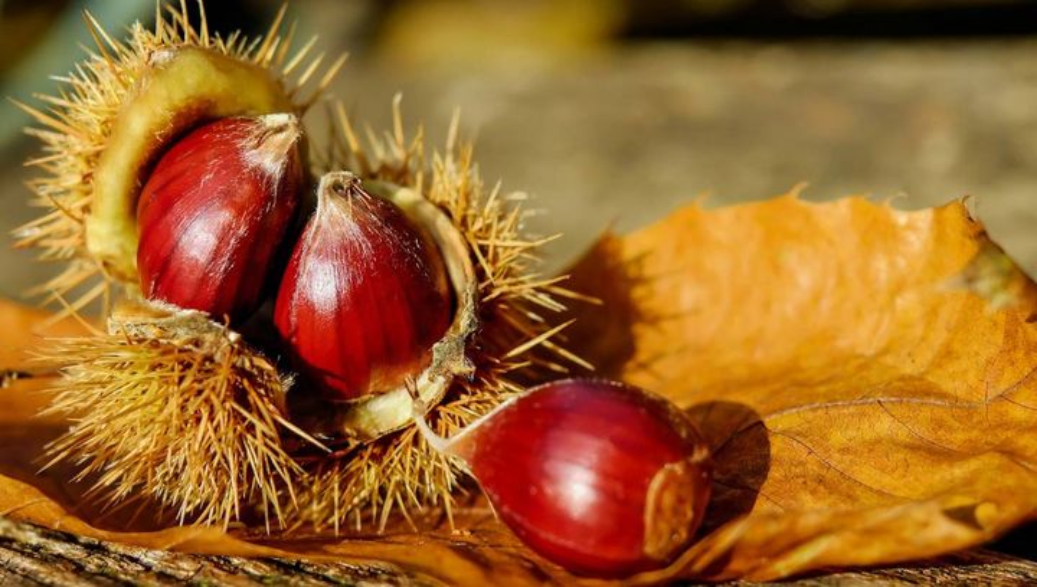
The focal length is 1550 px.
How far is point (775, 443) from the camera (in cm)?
19.3
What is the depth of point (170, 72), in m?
0.20
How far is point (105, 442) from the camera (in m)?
0.19
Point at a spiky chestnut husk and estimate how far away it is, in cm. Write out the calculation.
Position in the image: (487, 353)
Edge pixels: (383, 525), (457, 124)
Size in the image = √((457 − 383)² + (525 − 124)²) = 408 px
Real size ≈ 5.5 cm
Distance from the camera = focal length × real size ÷ size in the image = 1550 × 5.5 ÷ 408 = 20.9 cm
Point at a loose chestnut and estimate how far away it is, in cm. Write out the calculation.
Position in the image: (589, 475)
Edge pixels: (416, 420), (705, 507)
Size in the image = √((705 − 416)² + (507 − 420)²) = 302 px
Real size ≈ 3.4 cm
Distance from the camera = focal length × real size ÷ size in the image = 1550 × 3.4 ÷ 302 = 17.5 cm
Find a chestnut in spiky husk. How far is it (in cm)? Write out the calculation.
Position in the image: (375, 307)
Edge pixels: (372, 436), (378, 197)
Size in the image = √((378 − 372)² + (436 − 197)²) = 239 px
Real size ≈ 3.0 cm
Distance from the camera = focal length × real size ÷ size in the image = 1550 × 3.0 ÷ 239 = 19.5 cm
